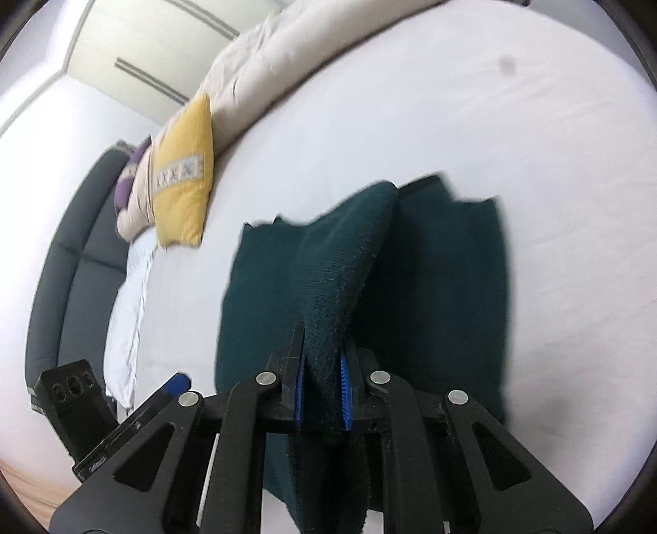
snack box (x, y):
No snack box visible
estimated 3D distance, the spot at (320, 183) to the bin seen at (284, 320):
No bin in this image
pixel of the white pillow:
(127, 311)
